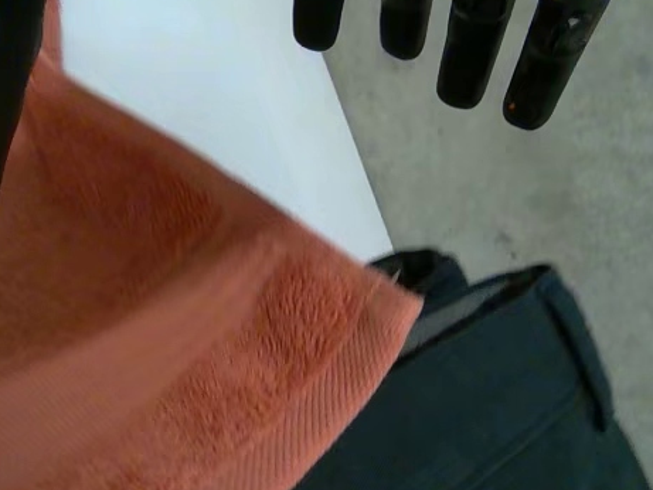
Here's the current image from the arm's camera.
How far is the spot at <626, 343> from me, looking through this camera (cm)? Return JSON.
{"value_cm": 51.7}
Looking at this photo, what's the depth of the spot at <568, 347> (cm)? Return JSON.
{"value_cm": 18.7}
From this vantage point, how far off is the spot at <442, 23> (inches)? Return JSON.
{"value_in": 21.1}
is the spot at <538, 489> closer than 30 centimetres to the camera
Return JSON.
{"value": true}
